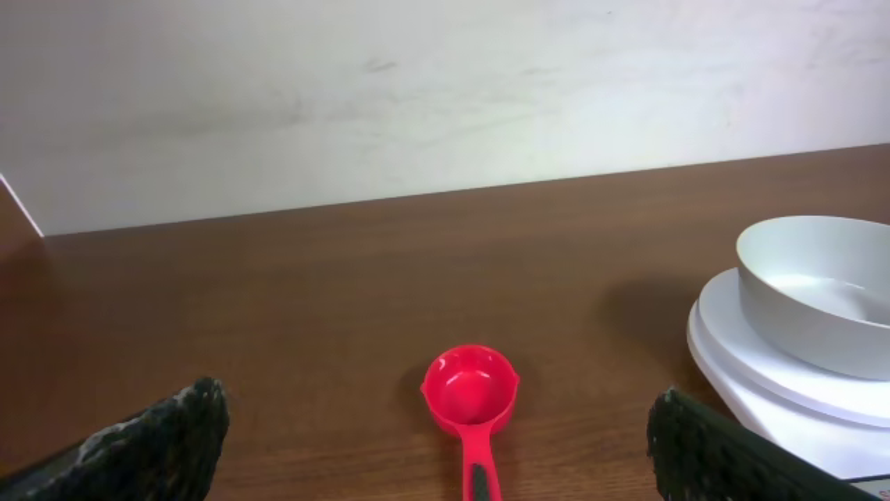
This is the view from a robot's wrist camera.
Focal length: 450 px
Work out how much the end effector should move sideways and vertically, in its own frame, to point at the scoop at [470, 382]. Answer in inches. It's 0.7 in right and 5.6 in down in the gripper's frame.
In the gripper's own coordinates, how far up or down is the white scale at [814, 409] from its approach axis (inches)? The gripper should go 4.4 in down.
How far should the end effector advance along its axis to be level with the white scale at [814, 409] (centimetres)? Close to 11.1 cm.
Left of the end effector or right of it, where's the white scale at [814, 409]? Right, no doubt.
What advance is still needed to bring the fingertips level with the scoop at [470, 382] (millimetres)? Estimated 164 mm.
